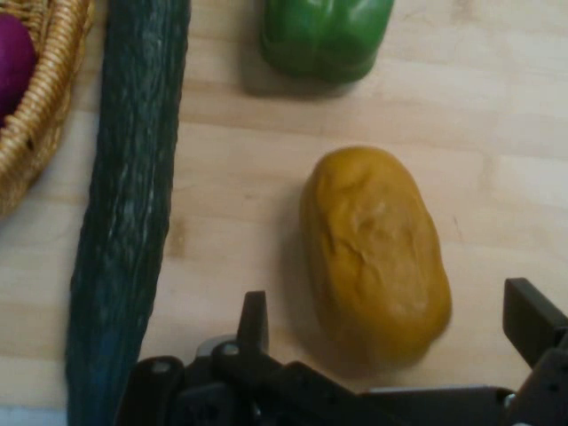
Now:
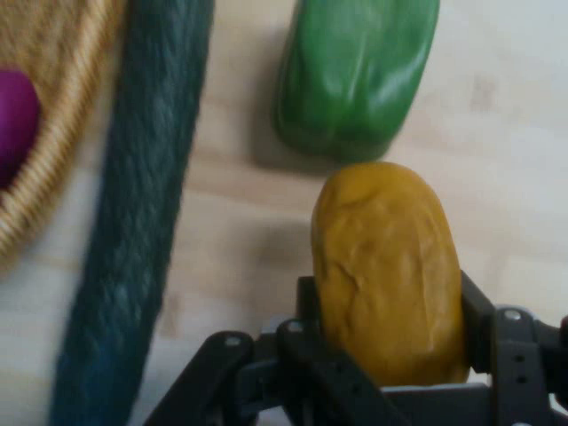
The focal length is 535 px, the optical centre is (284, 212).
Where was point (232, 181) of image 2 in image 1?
[225, 109]
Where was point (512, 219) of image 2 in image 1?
[498, 124]
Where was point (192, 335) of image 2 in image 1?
[201, 255]
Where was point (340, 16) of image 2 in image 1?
out of view
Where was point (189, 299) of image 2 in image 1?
[195, 222]
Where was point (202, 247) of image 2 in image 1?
[202, 173]
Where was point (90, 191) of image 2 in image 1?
[88, 128]
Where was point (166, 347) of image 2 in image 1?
[177, 267]
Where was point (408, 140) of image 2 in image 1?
[392, 57]
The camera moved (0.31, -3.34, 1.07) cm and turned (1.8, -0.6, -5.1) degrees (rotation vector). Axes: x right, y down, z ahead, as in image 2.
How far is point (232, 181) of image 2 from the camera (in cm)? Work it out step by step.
In image 1: (225, 109)
Lens distortion: small
Without the rotation = (225, 109) rotated by (-1.8, 0.6, 5.1) degrees = (240, 122)
Shift in y = 122 - 181 = -59 px
Pixels from centre = 122 - 212 = -90 px
Depth = (focal length * move down - pixels from centre * move ahead) / shift = (535 * (-3.34) - (-90) * 1.07) / (-59) = (-1786.9 - (-96.3)) / (-59) = -1690.6 / (-59) = 28.7 cm
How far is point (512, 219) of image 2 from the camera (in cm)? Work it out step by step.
In image 1: (498, 124)
Lens distortion: small
Without the rotation = (498, 124) rotated by (-1.8, 0.6, 5.1) degrees = (510, 160)
Shift in y = 160 - 219 = -59 px
Pixels from centre = 160 - 212 = -52 px
Depth = (focal length * move down - pixels from centre * move ahead) / shift = (535 * (-3.34) - (-52) * 1.07) / (-59) = (-1786.9 - (-55.64)) / (-59) = -1731.26 / (-59) = 29.3 cm
